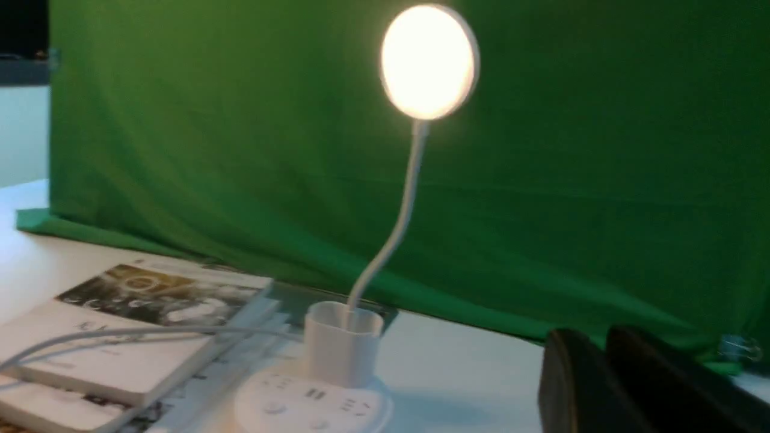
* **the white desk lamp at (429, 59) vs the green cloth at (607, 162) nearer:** The white desk lamp
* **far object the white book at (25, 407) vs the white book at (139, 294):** The white book at (139, 294)
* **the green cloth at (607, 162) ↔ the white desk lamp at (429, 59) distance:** 0.27 m
